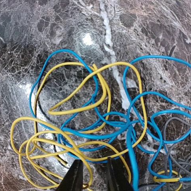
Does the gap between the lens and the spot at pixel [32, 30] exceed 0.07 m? yep
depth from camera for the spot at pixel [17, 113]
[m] Its depth is about 0.120 m.
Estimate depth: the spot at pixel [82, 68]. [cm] Maybe 11.3 cm.
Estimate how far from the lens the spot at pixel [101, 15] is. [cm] 11.3 cm or so.
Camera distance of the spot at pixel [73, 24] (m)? Roughly 0.116 m from the viewpoint.
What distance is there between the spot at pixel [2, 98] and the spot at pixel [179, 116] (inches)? Straight line: 6.8 in.
